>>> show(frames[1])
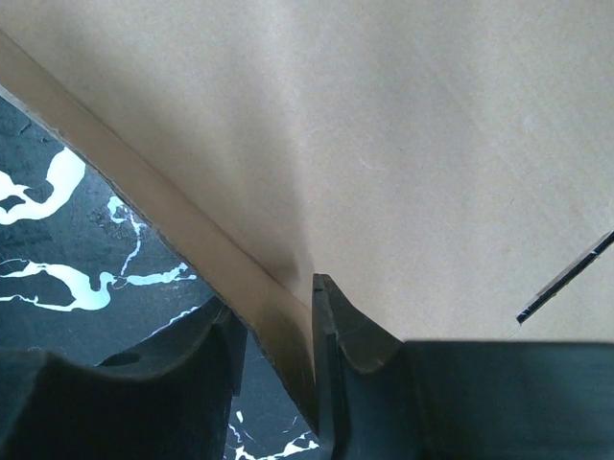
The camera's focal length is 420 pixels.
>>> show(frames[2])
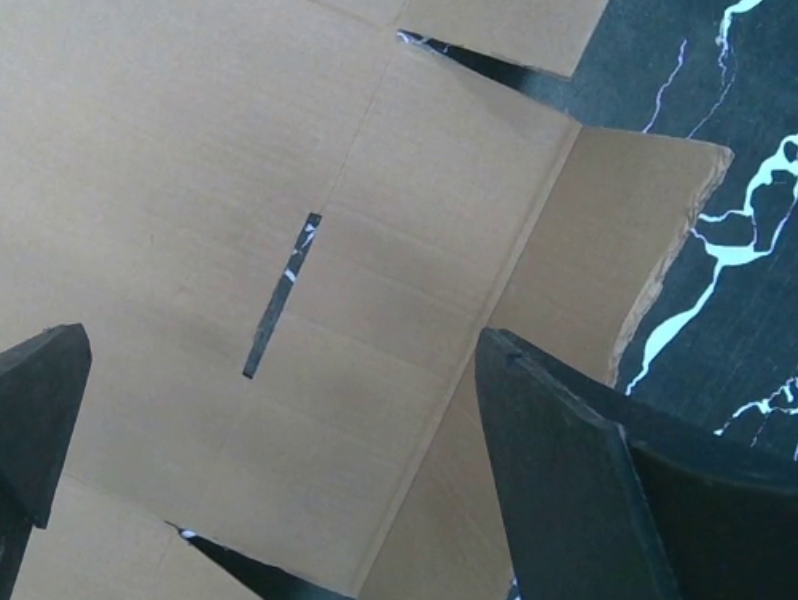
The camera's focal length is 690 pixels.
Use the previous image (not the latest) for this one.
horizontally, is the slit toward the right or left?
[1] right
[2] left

1

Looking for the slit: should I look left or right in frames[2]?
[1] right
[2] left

2

